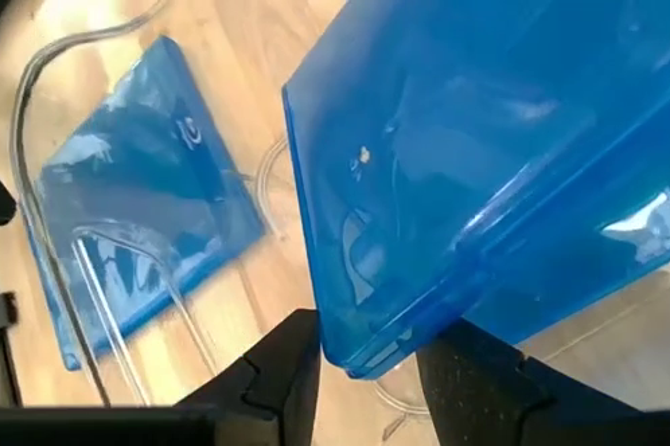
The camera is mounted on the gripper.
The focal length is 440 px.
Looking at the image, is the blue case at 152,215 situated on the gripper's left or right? left
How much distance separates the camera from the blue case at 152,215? 0.250 m
